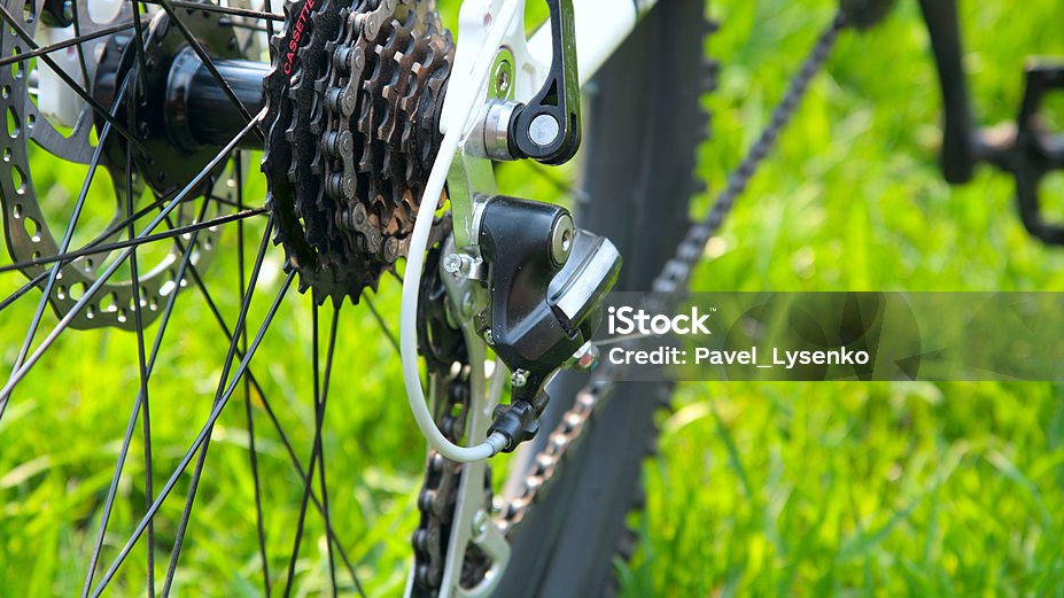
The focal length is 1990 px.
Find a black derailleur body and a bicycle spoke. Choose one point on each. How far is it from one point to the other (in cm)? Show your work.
Black derailleur body: pixel (540, 299), depth ≈ 60.5 cm
Bicycle spoke: pixel (24, 350), depth ≈ 62.6 cm
Offset across the image ≈ 16.2 cm
Depth offset = 62.6 − 60.5 = 2.1 cm
Straight-line distance = √(offset across the image² + depth offset²) = √(16.2² + 2.1²) = 16.3 cm
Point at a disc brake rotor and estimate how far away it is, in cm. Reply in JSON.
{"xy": [56, 105], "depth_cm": 64.9}
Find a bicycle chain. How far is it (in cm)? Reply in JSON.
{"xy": [669, 280], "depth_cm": 83.4}
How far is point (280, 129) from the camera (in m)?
0.591
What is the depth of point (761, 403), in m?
0.976
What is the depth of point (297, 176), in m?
0.593
